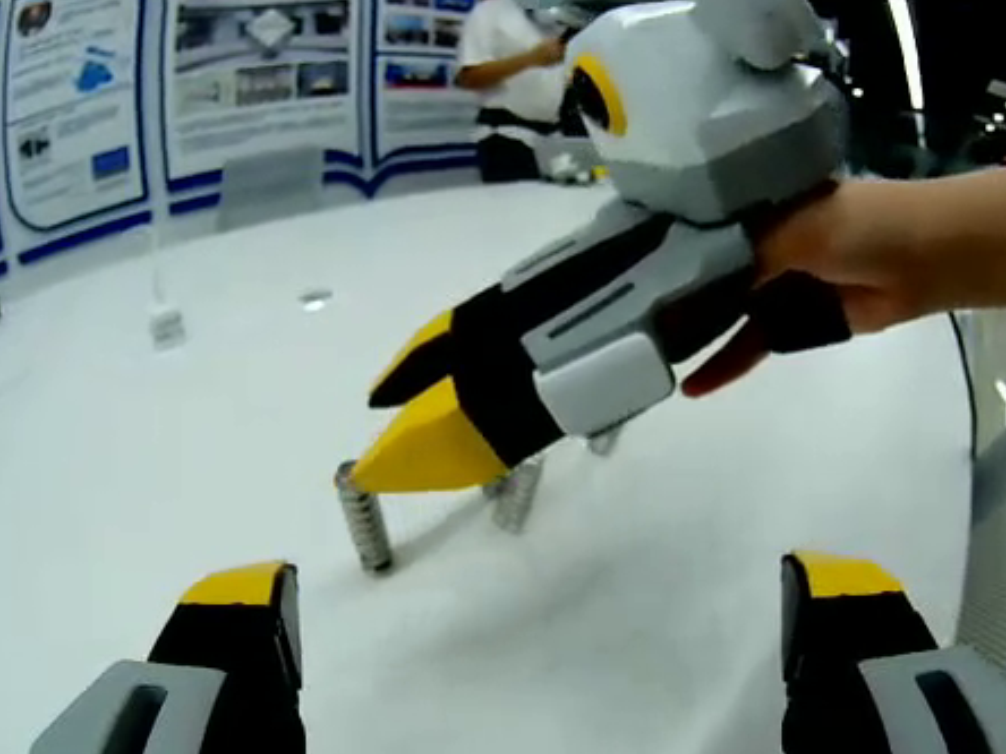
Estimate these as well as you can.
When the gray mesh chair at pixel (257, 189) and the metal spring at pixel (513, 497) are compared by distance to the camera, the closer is the metal spring.
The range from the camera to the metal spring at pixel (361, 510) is 171 mm.
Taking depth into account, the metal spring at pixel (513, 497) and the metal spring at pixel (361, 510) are 84 mm apart.
